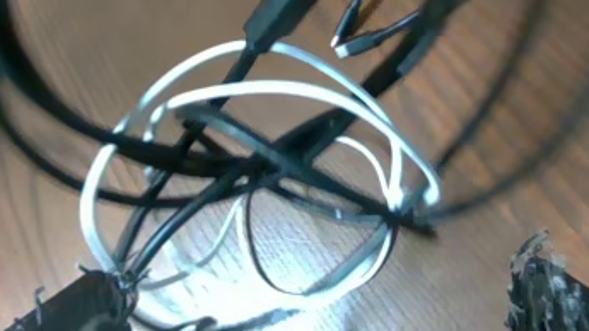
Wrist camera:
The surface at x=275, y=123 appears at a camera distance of 36.0 centimeters.
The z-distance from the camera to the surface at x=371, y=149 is 33.4 centimeters.
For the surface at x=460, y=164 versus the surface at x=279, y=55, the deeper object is the surface at x=279, y=55.
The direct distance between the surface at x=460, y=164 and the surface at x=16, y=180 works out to 32.8 centimeters.
